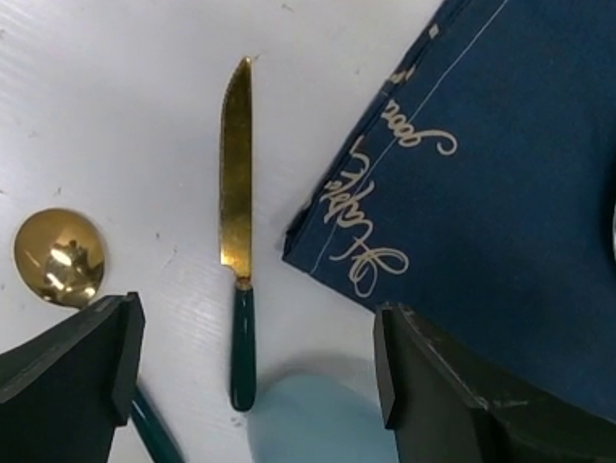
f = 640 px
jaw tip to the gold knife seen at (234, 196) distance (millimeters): 173
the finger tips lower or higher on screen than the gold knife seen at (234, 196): lower
